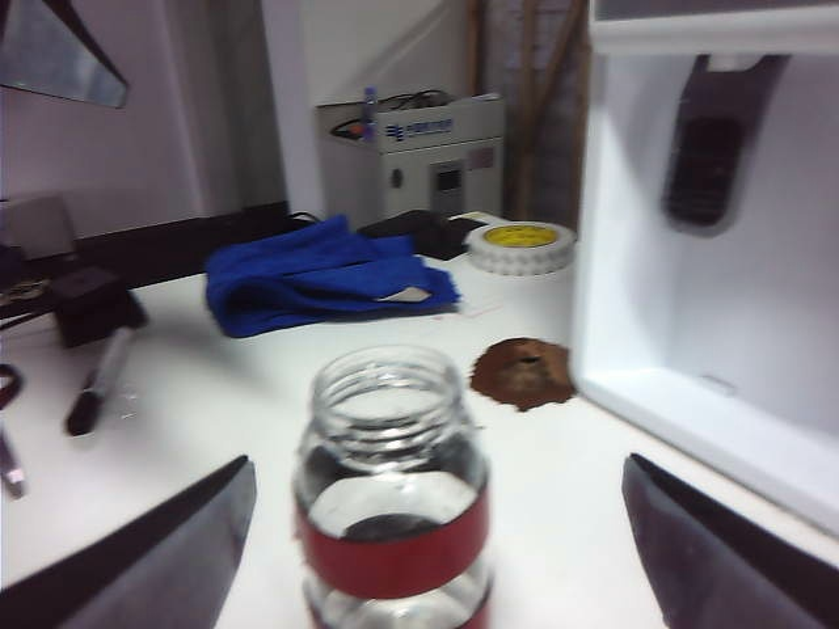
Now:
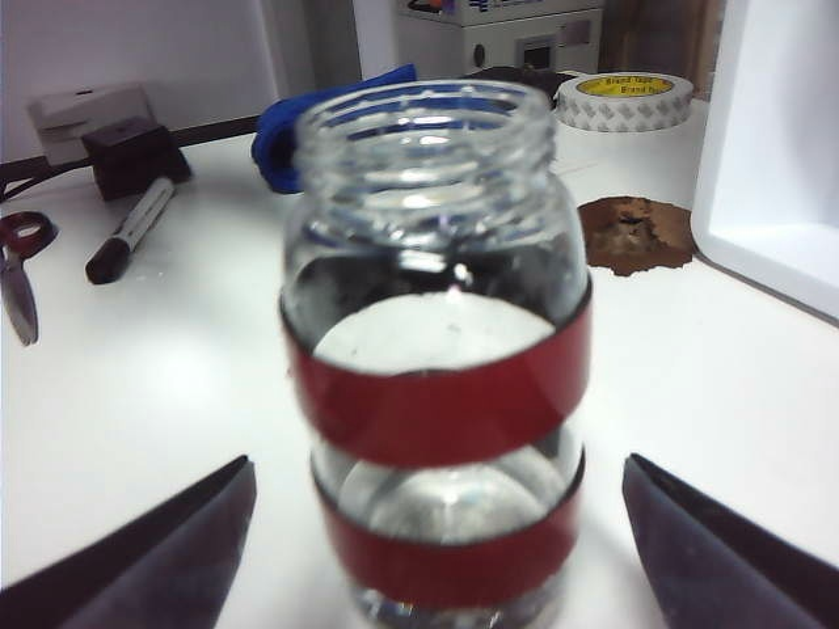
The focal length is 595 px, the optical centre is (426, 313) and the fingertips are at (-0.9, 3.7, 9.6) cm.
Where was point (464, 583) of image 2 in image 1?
out of view
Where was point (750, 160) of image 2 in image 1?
[605, 324]
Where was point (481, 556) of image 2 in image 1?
out of view
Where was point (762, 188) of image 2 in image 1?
[616, 343]
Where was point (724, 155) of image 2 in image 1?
[585, 320]
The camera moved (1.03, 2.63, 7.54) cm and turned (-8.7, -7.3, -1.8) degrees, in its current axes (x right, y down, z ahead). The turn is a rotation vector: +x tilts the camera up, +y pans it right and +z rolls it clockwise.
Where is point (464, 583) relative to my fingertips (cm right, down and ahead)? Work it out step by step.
Match in image 1: out of view, so can't triangulate
Depth ≈ 12.1 cm
Right of the camera = (x - centre x) × depth / focal length = (464 - 426) × 12.1 / 595 = 0.8 cm
Down from the camera = (y - centre y) × depth / focal length = (583 - 313) × 12.1 / 595 = 5.5 cm
From the fingertips = (right, down, depth) - fingertips = (0.8, 5.5, 12.1) - (-0.9, 3.7, 9.6) = (1.7, 1.8, 2.5) cm
If I closed now, would that point be between the fingertips? no
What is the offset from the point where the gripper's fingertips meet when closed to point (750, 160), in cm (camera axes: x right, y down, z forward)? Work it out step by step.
Match in image 1: (605, 324)
Lens distortion: small
Corrected for the turn = (605, 324) rotated by (8.7, 7.3, 1.8) degrees = (694, 239)
Disparity in y = 239 - 160 = 79 px
Pixels from centre = 239 - 313 = -74 px
Depth = (focal length × move down - pixels from centre × move ahead) / disparity = (595 × 2.63 - (-74) × 7.54) / 79 = (1564.85 - (-557.96)) / 79 = 2122.81 / 79 = 26.9 cm
Right of the camera = (x - centre x) × depth / focal length = (750 - 426) × 26.9 / 595 = 14.6 cm
Down from the camera = (y - centre y) × depth / focal length = (160 - 313) × 26.9 / 595 = -6.9 cm
From the fingertips = (right, down, depth) - fingertips = (14.6, -6.9, 26.9) - (-0.9, 3.7, 9.6) = (15.5, -10.6, 17.3) cm
If I closed now, would that point be between the fingertips? no
